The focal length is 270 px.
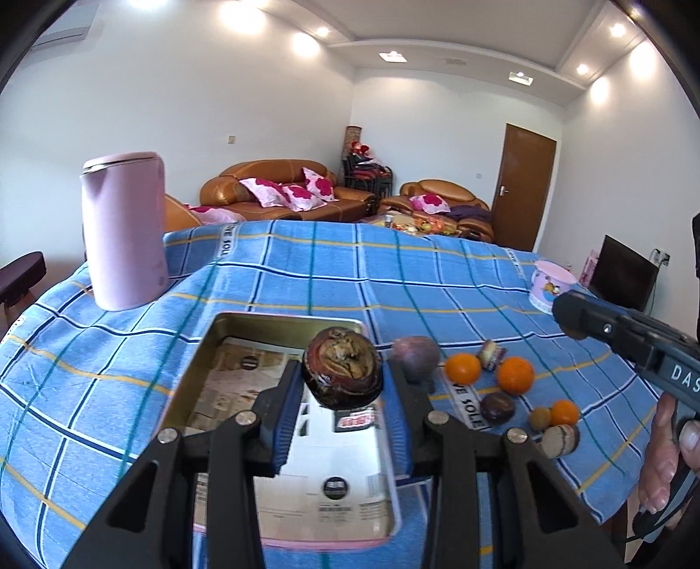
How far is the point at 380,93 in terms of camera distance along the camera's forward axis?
350.0 cm

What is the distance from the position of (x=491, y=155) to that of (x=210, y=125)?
12.641 feet

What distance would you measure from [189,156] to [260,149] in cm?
94.0

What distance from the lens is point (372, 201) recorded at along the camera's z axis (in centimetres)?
351.5

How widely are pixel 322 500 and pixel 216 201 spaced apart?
244.1 centimetres

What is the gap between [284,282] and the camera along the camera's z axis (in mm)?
398

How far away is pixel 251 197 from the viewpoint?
7.188ft

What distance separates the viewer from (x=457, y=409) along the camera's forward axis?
227 millimetres

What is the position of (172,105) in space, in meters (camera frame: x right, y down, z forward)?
(-1.437, -1.648, 1.467)

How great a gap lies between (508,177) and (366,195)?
231.9 centimetres

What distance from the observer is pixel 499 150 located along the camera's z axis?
10.312ft

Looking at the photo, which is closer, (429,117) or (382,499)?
(382,499)

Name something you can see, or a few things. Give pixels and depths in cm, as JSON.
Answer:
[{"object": "dark brown wrinkled fruit", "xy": [343, 375], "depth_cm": 10.9}, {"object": "pink kettle", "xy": [124, 232], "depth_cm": 25.5}, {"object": "purple fruit", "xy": [414, 359], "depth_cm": 23.7}, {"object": "pink cup", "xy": [550, 286], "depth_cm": 40.4}, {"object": "open metal tin", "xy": [209, 349], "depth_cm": 23.0}]

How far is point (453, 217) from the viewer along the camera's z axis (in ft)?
10.421

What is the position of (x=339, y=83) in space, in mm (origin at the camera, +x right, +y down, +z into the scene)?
(-37, -3449, 3255)

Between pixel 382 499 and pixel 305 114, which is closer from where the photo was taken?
pixel 382 499

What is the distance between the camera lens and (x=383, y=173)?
3.736 metres

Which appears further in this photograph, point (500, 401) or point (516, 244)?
point (516, 244)
